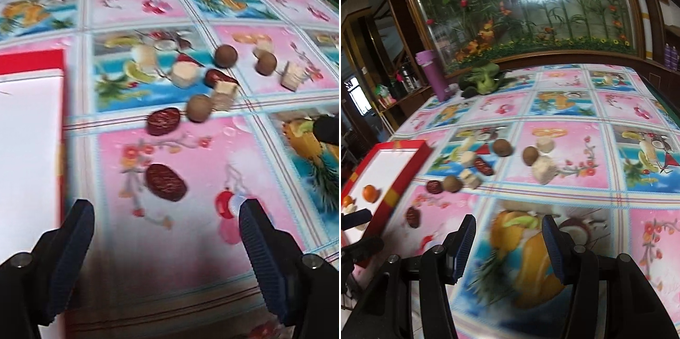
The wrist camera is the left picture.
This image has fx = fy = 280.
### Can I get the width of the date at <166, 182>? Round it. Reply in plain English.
The date at <166, 182>: about 2 centimeters.

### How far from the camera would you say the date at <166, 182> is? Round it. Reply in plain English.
17 centimeters, roughly.

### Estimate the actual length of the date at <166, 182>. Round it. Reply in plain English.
About 3 centimeters, I think.

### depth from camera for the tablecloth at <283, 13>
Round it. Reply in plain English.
That's 38 centimeters.

